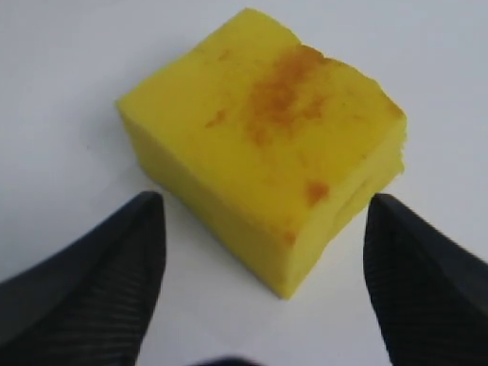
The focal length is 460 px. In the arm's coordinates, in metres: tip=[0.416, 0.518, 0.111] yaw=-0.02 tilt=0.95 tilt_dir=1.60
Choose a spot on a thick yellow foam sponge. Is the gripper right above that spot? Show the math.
Thick yellow foam sponge: at (262, 129)
Where the gripper would land: (274, 338)
Offset right in the image ~ -0.004 m
Offset up in the image ~ 0.083 m
Image right, in the arm's axes = (cos(yaw), sin(yaw)) = (cos(-0.02), sin(-0.02)) = (1.000, -0.020)
Image up, in the arm's axes = (-sin(yaw), cos(yaw)) = (0.020, 1.000)
Move = offset right * image right + offset up * image up = -0.004 * (1.000, -0.020) + 0.083 * (0.020, 1.000) = (-0.002, 0.083) m
New position = tip + move = (0.416, 0.518) + (-0.002, 0.083) = (0.414, 0.601) m
Length of the move = sqrt((-0.002)**2 + 0.083**2) = 0.083 m
Lined up (within 0.02 m)? 0.083 >= 0.02, so no
